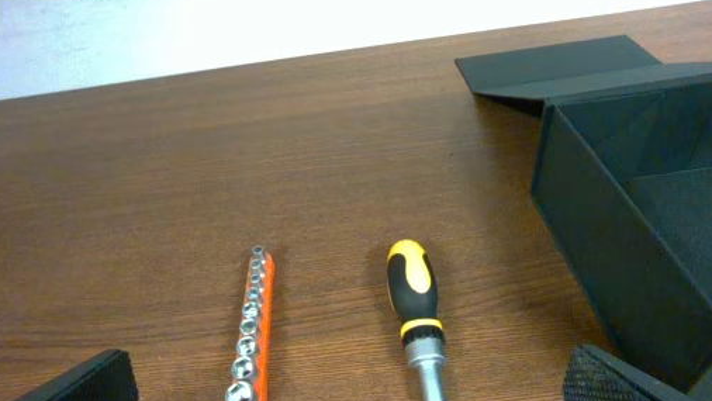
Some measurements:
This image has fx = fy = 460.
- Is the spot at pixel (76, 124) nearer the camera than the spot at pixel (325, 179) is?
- No
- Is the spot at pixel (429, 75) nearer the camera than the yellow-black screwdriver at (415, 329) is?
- No
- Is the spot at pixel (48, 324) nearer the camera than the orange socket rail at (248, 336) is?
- No
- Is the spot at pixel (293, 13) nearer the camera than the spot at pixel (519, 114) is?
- No
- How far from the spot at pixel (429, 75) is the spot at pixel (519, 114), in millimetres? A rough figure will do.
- That's roughly 123 mm.
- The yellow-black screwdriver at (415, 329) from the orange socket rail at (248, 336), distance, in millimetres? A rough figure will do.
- About 99 mm, straight-line.
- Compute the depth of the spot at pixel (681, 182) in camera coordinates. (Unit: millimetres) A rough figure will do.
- Roughly 348 mm from the viewpoint.
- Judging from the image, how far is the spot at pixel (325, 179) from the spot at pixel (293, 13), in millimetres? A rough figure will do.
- Roughly 271 mm in a straight line.
